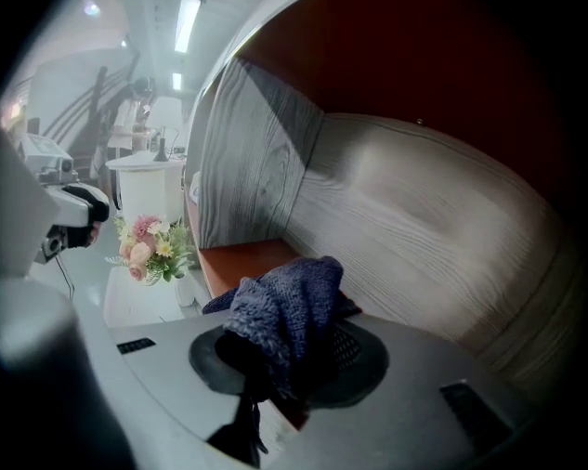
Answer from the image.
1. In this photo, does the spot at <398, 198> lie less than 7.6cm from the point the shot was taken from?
no
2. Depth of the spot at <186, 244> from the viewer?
about 26.2cm
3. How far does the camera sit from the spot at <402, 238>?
about 11.6cm
